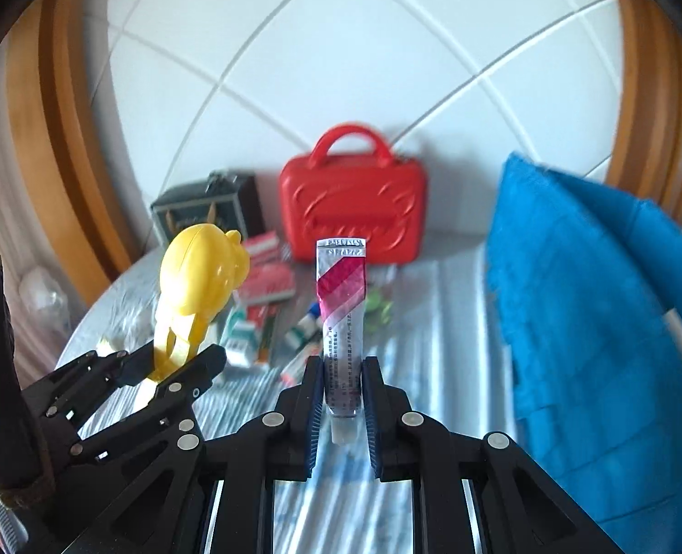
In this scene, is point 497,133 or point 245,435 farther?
point 497,133

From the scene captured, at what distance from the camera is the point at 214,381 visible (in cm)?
41.3

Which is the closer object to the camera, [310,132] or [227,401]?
[227,401]

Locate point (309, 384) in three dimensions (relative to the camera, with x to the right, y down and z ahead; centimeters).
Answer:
(-1.2, 3.9, 9.6)

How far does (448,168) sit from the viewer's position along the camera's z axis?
642 mm

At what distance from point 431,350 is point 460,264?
0.870ft

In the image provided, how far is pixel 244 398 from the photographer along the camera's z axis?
397mm

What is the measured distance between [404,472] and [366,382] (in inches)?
1.63

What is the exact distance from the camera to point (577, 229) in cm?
22.2

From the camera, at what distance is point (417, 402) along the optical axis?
0.397m

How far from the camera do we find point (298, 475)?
6.2 cm

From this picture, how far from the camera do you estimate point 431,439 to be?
0.065 m

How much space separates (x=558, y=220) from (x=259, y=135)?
1.930 feet

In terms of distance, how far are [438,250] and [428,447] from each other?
26.20 inches

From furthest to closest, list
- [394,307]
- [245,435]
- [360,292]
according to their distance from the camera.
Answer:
[394,307] → [360,292] → [245,435]

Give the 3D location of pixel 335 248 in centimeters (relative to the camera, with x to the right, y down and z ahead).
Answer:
(-0.2, -1.2, 11.6)

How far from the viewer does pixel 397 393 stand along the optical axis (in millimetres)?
92

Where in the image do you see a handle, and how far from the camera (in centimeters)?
(352,129), 50.1 centimeters
